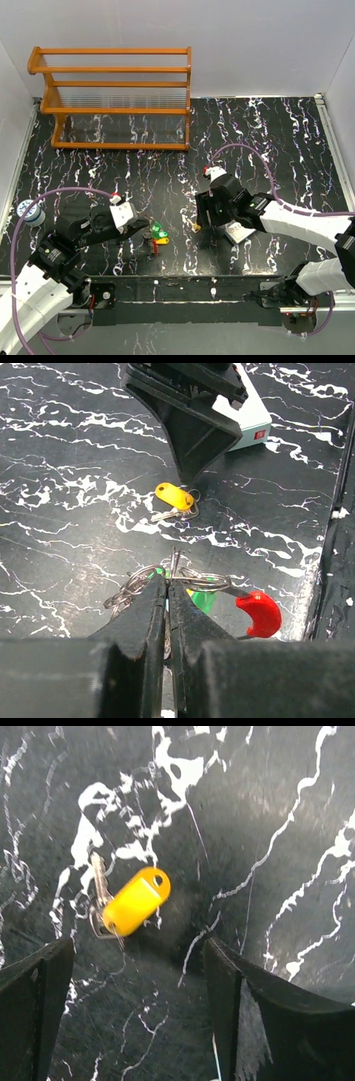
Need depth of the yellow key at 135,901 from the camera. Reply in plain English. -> Approximately 18.3 cm.
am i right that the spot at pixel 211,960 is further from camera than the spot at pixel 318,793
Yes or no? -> no
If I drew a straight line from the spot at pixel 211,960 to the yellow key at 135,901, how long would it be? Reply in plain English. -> About 7.1 cm apart.
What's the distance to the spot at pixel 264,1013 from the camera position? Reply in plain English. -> Depth: 7.0 cm.
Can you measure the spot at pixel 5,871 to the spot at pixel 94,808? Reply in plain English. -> They're about 7.5 cm apart.
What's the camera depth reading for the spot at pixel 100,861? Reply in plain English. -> Somewhere near 19.0 cm.
